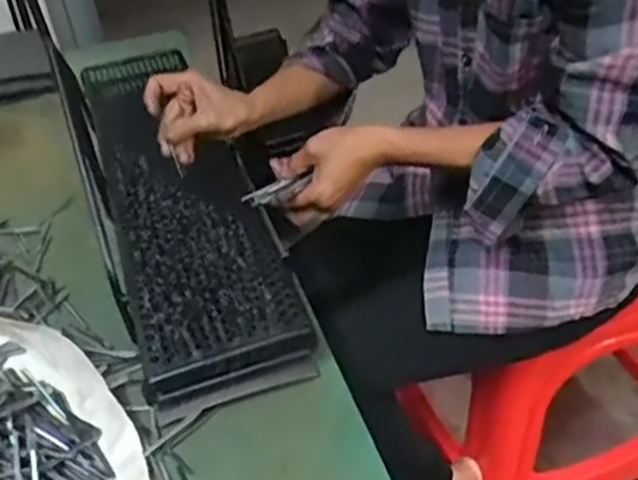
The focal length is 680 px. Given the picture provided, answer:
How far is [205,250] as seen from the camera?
2.096 ft

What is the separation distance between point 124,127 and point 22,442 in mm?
411

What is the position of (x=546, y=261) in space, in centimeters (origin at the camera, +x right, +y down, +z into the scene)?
(23.6, 2.2, 71.0)

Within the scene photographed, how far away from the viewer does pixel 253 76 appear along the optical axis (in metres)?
2.154

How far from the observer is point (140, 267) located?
634 mm

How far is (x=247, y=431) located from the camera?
57.4 cm

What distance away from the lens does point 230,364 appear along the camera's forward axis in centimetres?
60.5

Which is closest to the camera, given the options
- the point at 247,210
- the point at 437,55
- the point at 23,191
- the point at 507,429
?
the point at 247,210

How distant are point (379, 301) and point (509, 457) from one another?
385 millimetres

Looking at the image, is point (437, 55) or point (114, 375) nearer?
point (114, 375)

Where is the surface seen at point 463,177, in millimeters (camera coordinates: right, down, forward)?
(146, -64, 690)

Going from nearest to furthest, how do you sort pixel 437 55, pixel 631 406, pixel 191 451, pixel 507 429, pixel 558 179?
pixel 191 451, pixel 558 179, pixel 437 55, pixel 507 429, pixel 631 406

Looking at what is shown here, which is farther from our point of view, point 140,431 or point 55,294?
point 55,294

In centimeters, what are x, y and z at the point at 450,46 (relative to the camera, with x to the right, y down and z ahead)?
(14.2, -20.9, 73.9)

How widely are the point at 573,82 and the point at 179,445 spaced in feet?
1.526

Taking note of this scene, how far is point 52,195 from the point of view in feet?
2.848

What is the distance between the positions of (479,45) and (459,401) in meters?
0.857

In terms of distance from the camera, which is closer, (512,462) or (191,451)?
(191,451)

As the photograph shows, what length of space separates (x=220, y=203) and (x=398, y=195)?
262 millimetres

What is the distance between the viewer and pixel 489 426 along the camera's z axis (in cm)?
101.3

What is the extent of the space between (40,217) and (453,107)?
0.522 metres

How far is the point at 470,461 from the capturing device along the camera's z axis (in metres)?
1.021

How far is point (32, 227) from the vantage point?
0.819 meters
